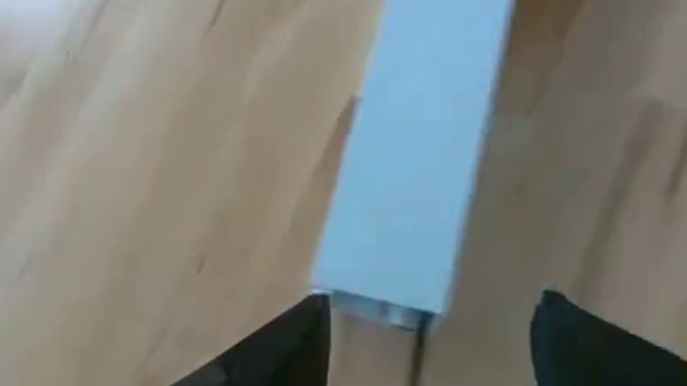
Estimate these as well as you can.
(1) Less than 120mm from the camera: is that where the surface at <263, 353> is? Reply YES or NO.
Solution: YES.
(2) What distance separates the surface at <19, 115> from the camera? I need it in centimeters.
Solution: 30.0cm.
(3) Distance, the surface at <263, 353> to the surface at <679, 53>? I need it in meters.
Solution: 0.264m.
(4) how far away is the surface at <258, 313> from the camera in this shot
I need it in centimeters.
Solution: 24.4cm.
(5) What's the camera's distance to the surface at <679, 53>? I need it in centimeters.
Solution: 24.7cm.
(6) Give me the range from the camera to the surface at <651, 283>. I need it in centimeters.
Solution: 21.8cm.
